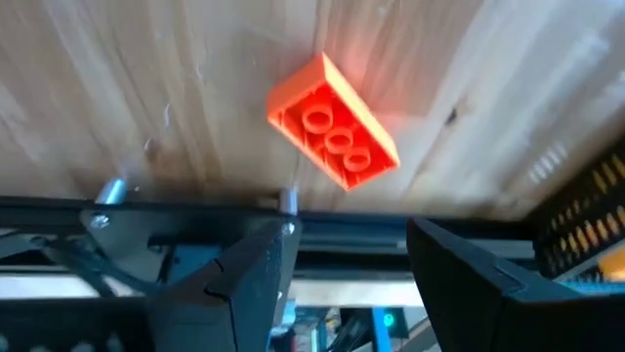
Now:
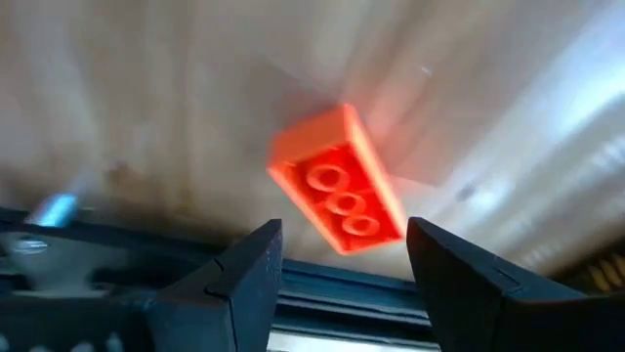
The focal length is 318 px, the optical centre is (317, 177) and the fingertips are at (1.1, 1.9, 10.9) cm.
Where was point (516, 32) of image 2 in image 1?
out of view
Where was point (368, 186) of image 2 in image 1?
[355, 122]
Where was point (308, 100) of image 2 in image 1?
[289, 55]
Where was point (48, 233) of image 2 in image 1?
[112, 208]
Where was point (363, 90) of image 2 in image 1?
[335, 38]
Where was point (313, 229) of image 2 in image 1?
[321, 173]
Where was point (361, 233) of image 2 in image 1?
[359, 168]
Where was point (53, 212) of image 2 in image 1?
[112, 192]
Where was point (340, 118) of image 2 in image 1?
[318, 64]
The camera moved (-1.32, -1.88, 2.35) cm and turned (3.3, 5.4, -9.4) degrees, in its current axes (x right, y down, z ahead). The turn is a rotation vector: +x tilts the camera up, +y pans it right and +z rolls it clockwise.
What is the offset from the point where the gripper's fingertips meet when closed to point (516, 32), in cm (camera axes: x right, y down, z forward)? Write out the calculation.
Same point in image 1: out of view, so can't triangulate
Estimated depth ≈ 9.9 cm
Right of the camera = (x - centre x) · depth / focal length = (516 - 317) · 9.9 / 318 = 6.2 cm
Down from the camera = (y - centre y) · depth / focal length = (32 - 177) · 9.9 / 318 = -4.5 cm
From the fingertips = (right, down, depth) - fingertips = (6.2, -4.5, 9.9) - (1.1, 1.9, 10.9) = (5.1, -6.4, -1.0) cm
Is that point where the fingertips would close? no
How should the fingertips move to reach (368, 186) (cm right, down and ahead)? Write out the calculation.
Same point in image 1: (355, 122)
Lens distortion: small
With the camera's turn undone = (355, 122) rotated by (-3.3, -5.4, 9.4) degrees = (332, 145)
Shift in y = 145 - 186 = -41 px
Pixels from centre = 145 - 177 = -32 px
Depth = (focal length · move down - pixels from centre · move ahead) / shift = (318 · (-1.88) - (-32) · 2.35) / (-41) = (-597.84 - (-75.2)) / (-41) = -522.64 / (-41) = 12.7 cm
Right of the camera = (x - centre x) · depth / focal length = (368 - 317) · 12.7 / 318 = 2.0 cm
Down from the camera = (y - centre y) · depth / focal length = (186 - 177) · 12.7 / 318 = 0.4 cm
From the fingertips = (right, down, depth) - fingertips = (2.0, 0.4, 12.7) - (1.1, 1.9, 10.9) = (0.9, -1.5, 1.8) cm
Is that point where the fingertips would close? no
